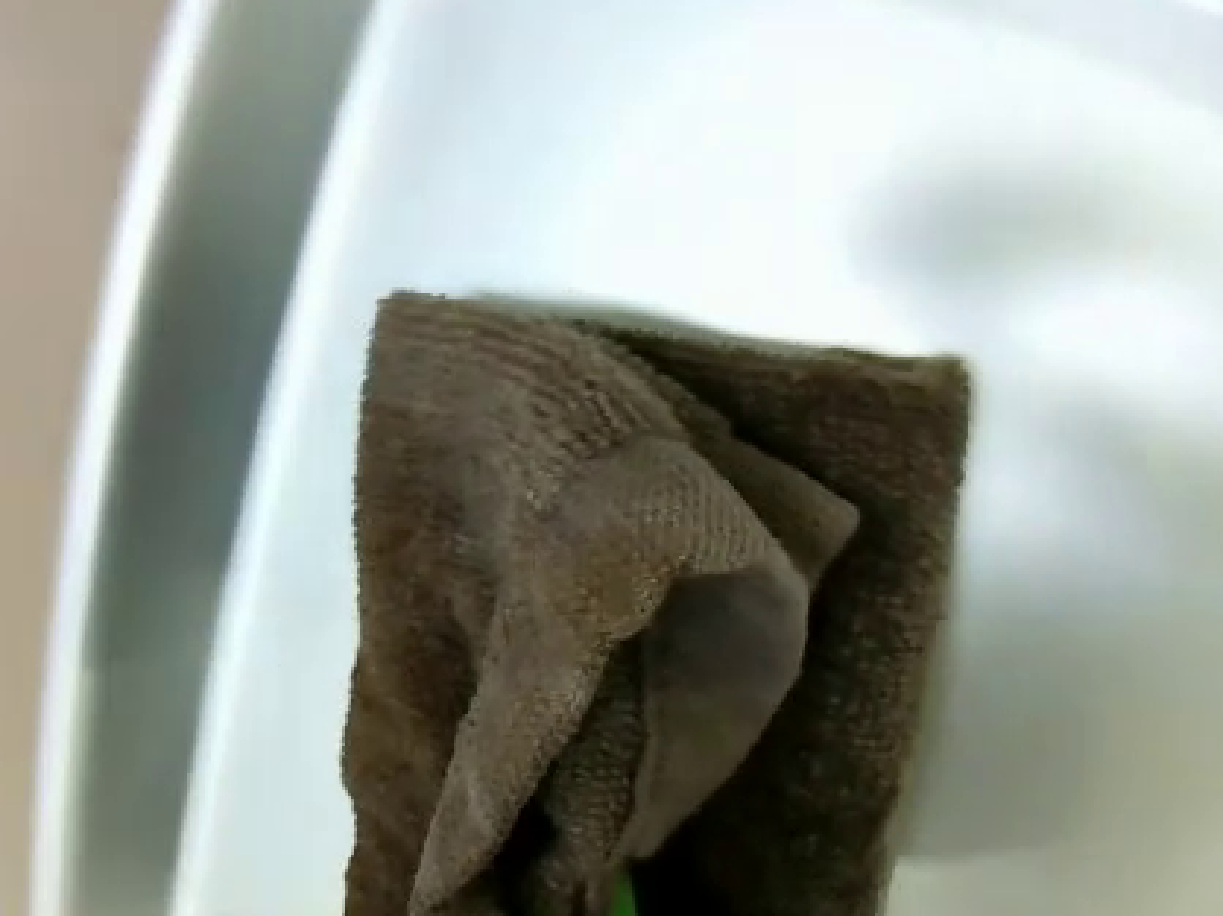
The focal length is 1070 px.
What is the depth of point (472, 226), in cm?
14.4
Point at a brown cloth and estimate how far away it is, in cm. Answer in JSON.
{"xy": [653, 557], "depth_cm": 10.2}
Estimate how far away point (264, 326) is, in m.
0.156
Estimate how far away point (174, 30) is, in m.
0.155
